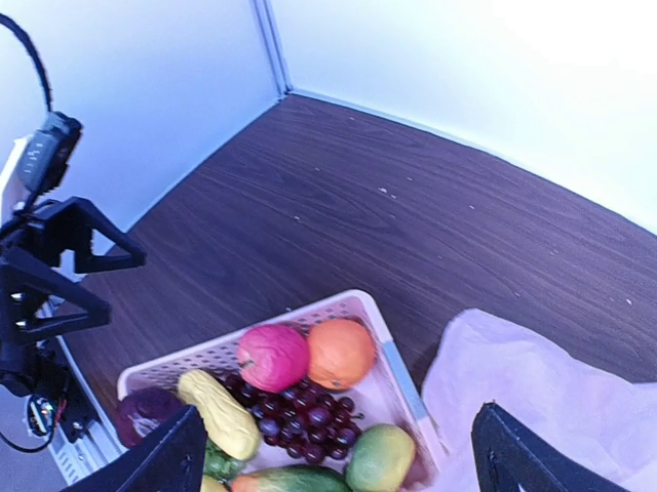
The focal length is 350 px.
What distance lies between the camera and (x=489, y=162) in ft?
1.791

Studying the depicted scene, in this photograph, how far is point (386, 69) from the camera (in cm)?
59.6

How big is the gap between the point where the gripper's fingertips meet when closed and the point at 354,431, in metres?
0.251

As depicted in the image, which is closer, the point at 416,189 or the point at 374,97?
the point at 416,189

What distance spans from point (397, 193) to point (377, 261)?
0.424ft

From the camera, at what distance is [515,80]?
1.490 ft

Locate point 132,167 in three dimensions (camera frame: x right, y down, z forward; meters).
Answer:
(-0.387, -0.148, 0.586)

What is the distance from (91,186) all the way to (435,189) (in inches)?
23.66

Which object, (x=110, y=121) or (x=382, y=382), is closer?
(x=382, y=382)

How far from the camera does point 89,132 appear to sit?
0.481m

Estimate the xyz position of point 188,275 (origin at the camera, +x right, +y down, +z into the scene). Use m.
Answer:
(-0.218, 0.047, 0.493)

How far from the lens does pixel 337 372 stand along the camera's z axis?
31.7 cm

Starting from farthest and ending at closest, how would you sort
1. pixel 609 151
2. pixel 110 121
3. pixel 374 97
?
pixel 374 97, pixel 110 121, pixel 609 151

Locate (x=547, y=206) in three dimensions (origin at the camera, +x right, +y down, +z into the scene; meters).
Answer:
(0.336, -0.059, 0.475)

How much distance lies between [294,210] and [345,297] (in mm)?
231

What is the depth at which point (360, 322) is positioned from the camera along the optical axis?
37.0cm

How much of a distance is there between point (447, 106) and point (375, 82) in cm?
15.4

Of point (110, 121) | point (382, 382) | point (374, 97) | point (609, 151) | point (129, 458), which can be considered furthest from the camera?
point (374, 97)

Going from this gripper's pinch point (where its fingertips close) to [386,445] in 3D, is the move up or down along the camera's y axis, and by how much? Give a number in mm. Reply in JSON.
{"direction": "down", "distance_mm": 120}

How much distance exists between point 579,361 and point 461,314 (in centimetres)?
16.8

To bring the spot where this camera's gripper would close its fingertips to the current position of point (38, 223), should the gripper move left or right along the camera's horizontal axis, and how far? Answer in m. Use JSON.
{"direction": "left", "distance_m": 0.213}

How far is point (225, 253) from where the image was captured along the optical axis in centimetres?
50.7

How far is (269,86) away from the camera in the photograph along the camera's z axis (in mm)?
790

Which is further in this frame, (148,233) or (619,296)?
(148,233)

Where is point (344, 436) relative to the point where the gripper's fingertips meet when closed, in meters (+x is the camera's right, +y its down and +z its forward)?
(0.008, 0.124, 0.198)

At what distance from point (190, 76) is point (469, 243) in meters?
0.598

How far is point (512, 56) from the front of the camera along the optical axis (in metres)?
0.428
